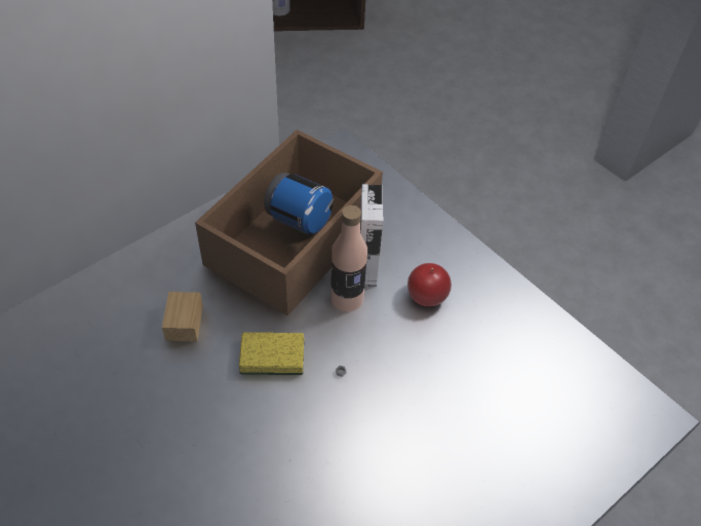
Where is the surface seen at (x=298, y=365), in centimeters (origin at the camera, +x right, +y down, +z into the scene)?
(-8.7, 17.0, 129.3)

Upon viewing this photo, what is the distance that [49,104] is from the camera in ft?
4.883

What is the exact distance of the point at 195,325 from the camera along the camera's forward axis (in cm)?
132.3

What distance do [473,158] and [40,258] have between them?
1612 millimetres

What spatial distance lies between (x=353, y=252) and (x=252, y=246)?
0.916 ft

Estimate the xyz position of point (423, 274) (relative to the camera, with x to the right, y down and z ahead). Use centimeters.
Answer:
(12.8, 2.1, 136.7)

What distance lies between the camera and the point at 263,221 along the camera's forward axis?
1523 mm

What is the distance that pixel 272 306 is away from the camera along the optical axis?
4.584ft

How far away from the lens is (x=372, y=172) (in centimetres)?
145.6

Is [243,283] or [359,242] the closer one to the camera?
[359,242]

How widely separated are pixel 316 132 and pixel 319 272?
5.033 feet

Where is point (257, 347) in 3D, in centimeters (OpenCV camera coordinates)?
(-15.8, 14.3, 131.2)

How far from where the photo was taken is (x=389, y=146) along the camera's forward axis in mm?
2833

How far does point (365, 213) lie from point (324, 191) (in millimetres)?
107

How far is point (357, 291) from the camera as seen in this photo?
1.358 meters

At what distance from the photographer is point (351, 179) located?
150.6cm

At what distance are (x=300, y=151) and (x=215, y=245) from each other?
0.291 meters

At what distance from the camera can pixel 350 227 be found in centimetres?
124.4

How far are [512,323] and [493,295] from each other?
0.219 feet
